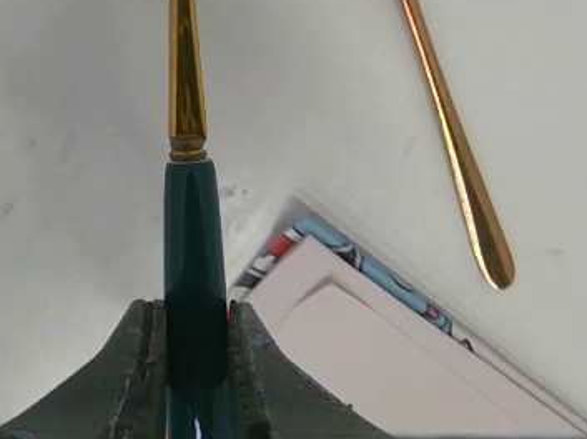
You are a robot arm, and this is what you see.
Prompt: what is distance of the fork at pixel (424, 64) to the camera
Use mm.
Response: The camera is 211 millimeters from the fork at pixel (424, 64).

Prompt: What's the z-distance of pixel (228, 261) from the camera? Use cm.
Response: It's roughly 21.2 centimeters from the lens.

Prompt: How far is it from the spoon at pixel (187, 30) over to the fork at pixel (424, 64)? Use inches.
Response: I'd say 4.0 inches.

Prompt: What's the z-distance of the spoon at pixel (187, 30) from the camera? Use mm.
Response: It's about 131 millimeters away.

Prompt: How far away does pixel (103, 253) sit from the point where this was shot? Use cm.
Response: Maybe 20.1 centimeters.

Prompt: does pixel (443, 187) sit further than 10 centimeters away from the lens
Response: yes

